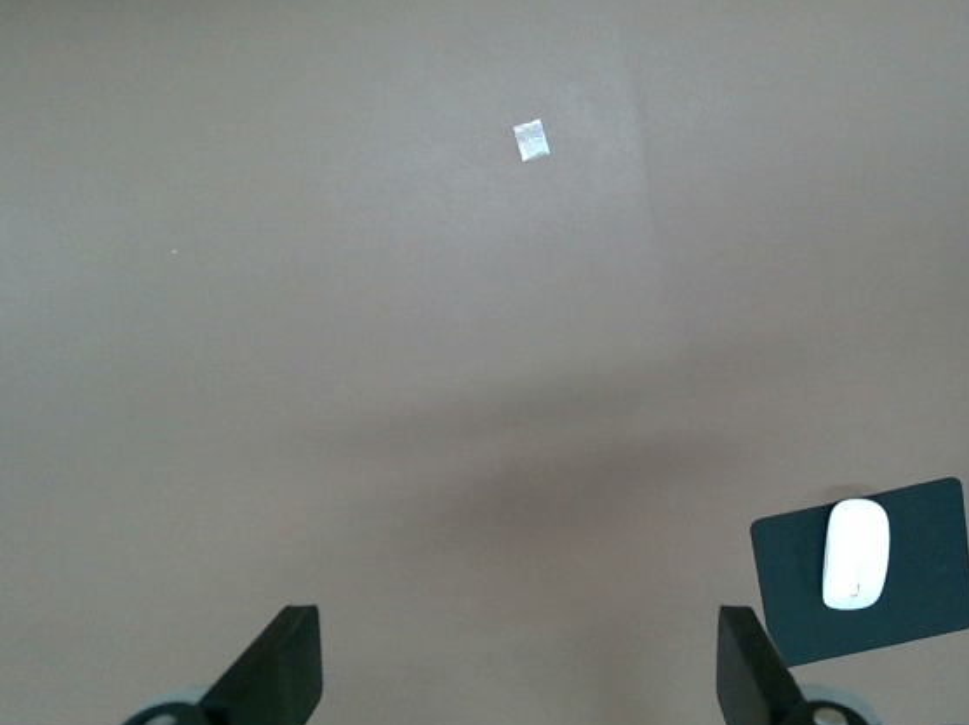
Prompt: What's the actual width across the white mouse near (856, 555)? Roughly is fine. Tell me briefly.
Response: Just about 59 mm.

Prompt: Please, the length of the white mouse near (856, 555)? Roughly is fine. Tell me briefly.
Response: 109 mm or so.

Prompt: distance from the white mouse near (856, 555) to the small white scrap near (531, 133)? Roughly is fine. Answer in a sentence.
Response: They're about 489 mm apart.

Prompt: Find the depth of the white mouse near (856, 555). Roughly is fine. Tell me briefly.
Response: Roughly 634 mm from the viewpoint.

